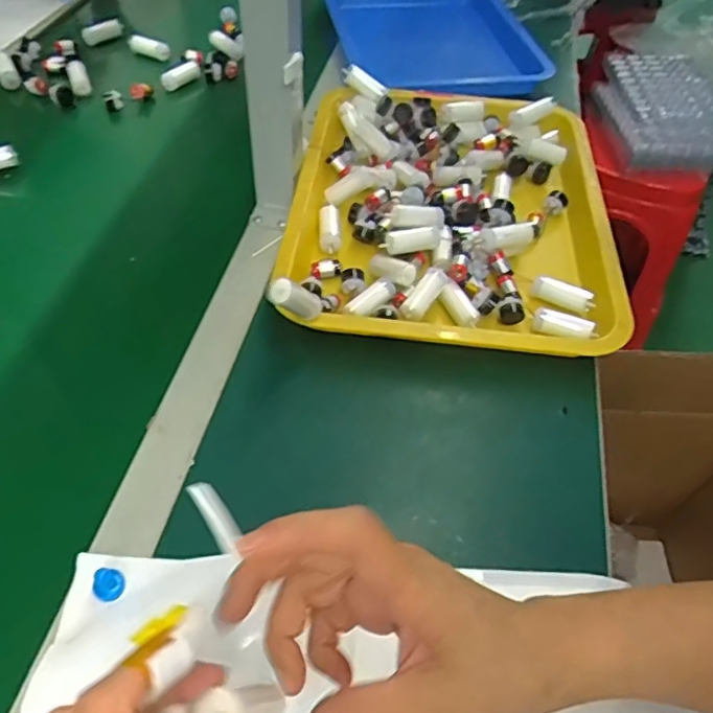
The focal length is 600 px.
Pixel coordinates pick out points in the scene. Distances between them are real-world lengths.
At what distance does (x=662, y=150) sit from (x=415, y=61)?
1.741ft

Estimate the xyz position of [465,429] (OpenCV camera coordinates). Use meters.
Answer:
(0.084, 0.056, 0.464)

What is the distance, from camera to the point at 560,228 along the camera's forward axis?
61.8cm

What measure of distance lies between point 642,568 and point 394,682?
1290mm

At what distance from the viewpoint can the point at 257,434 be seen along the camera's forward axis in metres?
0.449

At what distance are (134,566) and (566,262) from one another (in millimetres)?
465

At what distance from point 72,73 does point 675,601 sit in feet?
2.698

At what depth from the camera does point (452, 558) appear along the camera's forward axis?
406mm

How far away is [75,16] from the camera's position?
91.5 cm

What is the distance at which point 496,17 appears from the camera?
889mm

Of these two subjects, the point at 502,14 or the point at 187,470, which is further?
the point at 502,14

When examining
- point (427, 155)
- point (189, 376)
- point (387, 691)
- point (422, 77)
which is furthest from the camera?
point (422, 77)

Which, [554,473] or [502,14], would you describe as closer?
[554,473]

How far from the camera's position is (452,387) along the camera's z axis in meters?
0.488

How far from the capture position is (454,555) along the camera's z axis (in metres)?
0.406

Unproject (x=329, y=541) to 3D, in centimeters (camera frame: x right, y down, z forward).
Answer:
(-1.0, 6.7, 21.9)

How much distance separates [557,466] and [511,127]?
0.410 meters

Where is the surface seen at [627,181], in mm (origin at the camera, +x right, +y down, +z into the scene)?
(532, -343, 1178)

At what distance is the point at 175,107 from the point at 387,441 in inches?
22.29

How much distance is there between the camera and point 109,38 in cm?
83.1

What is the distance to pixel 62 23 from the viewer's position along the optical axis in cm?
89.2

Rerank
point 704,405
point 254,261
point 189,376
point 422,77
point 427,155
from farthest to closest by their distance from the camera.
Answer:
point 422,77
point 704,405
point 427,155
point 254,261
point 189,376
